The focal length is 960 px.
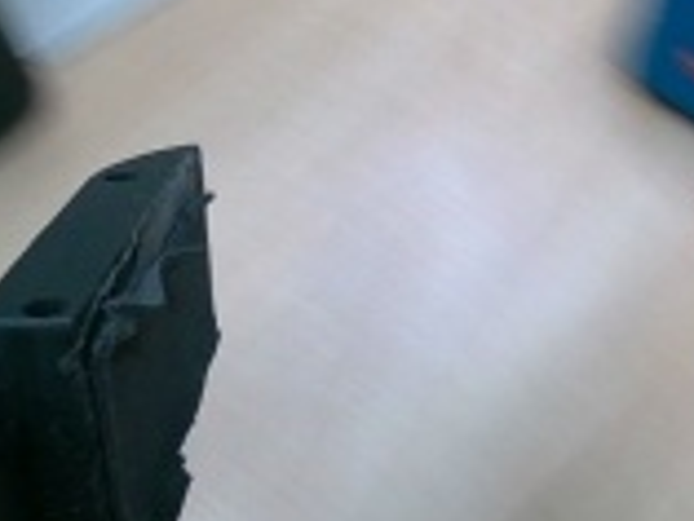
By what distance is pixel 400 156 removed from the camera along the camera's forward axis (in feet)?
0.60

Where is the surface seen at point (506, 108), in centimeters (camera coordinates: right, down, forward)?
(3.2, -3.0, 18.7)

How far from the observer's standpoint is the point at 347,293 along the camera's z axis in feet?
0.56

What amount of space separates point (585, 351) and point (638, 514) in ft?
0.09

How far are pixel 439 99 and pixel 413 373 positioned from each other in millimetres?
60

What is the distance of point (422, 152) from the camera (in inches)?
7.25

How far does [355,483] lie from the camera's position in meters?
0.15

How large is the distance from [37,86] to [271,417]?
0.09 m

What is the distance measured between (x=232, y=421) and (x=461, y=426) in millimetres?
38

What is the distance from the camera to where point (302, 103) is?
194 mm

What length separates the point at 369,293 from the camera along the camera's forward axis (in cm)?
16.9

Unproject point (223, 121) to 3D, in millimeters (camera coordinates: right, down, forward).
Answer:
(-25, -28, 194)

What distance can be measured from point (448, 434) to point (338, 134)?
2.59 inches

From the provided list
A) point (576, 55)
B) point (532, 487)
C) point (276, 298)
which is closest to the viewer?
point (532, 487)

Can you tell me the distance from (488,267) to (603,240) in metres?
0.02

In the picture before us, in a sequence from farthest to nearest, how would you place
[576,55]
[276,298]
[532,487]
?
[576,55], [276,298], [532,487]

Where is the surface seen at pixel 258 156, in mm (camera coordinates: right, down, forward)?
(-17, -20, 188)

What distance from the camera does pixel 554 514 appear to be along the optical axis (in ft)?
0.48

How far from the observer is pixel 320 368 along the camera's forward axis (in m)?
0.16

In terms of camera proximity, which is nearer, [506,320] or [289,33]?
[506,320]

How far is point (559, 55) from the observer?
193mm

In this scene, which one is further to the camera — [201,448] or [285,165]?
[285,165]
